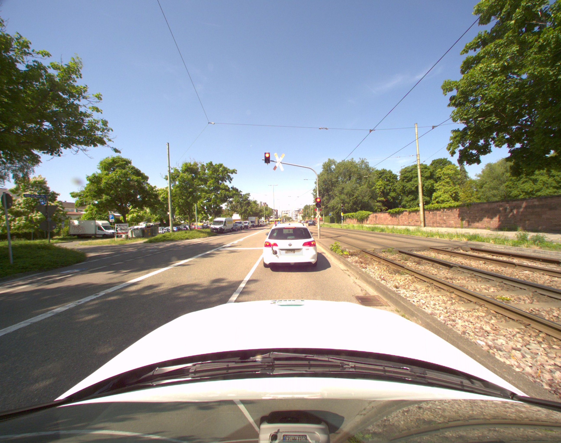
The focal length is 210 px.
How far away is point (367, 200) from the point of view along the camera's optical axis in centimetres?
5540

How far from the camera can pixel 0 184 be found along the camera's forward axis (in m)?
14.0

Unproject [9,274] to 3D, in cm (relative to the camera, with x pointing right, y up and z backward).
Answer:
(-978, -191, -746)

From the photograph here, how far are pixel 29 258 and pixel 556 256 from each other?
777 inches

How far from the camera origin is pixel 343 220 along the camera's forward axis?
54.5m

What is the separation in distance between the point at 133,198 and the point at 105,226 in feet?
53.8

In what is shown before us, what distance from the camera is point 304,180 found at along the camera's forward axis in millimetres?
22715

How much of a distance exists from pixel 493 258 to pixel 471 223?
13.1 m

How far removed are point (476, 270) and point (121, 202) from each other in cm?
3176

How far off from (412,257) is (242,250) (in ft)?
25.8

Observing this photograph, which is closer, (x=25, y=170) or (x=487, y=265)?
(x=487, y=265)

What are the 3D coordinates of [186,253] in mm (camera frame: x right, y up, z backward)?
(-5014, -1696, -10761)

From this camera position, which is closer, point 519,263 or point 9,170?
point 519,263

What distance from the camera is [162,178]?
25203 millimetres

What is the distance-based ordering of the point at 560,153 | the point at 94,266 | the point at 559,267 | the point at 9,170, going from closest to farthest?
the point at 559,267 < the point at 94,266 < the point at 560,153 < the point at 9,170

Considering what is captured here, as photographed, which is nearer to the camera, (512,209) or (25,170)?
(512,209)

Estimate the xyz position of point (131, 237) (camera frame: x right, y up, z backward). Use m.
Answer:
(-18.98, -2.09, -26.06)

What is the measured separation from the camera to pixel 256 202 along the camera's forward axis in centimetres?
7584

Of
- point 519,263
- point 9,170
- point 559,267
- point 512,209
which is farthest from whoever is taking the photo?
point 9,170

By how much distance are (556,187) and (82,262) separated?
79.7m

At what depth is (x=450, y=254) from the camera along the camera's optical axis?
27.1 feet

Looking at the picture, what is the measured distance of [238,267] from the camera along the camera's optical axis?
23.3ft

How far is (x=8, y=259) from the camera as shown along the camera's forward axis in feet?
27.5
